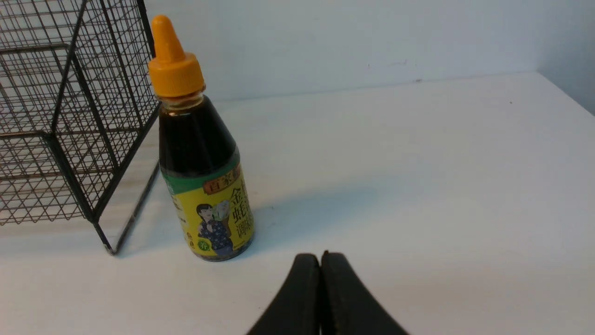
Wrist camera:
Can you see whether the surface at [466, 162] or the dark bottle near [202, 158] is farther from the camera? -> the surface at [466, 162]
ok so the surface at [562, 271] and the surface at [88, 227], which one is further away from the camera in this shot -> the surface at [88, 227]
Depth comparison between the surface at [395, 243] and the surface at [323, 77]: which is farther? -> the surface at [323, 77]
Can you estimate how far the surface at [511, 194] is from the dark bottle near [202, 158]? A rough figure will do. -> 27 cm
